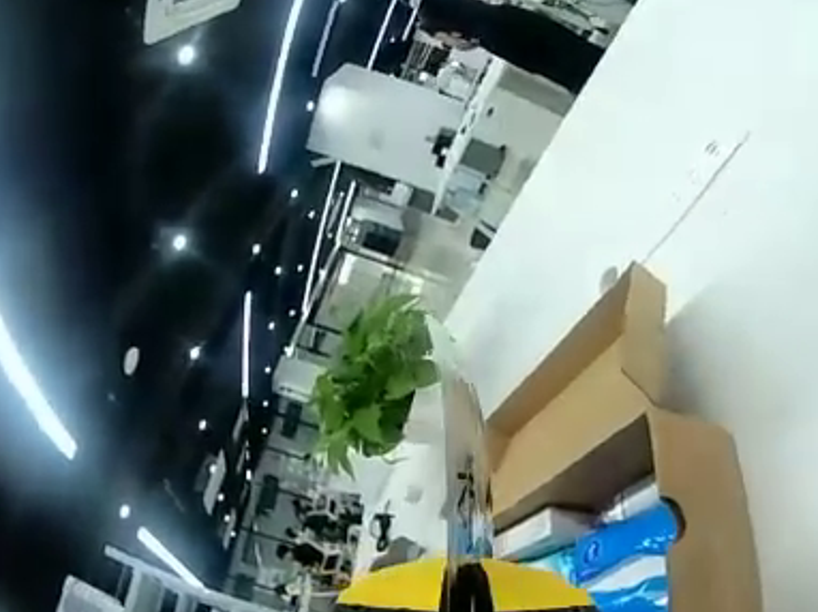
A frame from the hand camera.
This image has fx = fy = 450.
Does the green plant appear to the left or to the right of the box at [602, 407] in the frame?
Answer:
left
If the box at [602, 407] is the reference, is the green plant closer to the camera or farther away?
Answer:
farther
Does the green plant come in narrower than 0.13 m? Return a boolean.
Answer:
false
